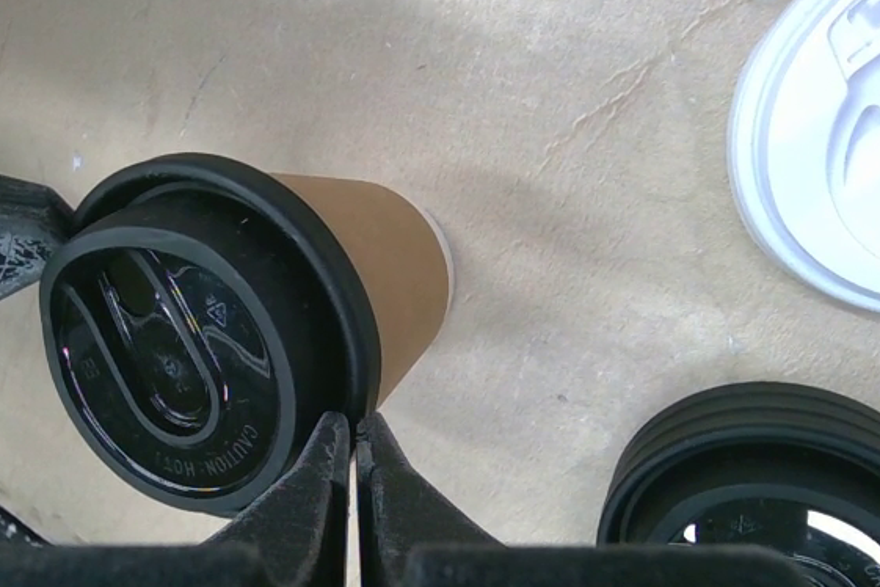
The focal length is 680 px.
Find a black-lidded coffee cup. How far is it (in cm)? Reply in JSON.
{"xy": [248, 288], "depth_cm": 12.8}
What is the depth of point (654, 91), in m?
0.184
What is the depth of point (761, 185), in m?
0.163
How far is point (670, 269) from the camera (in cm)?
19.6
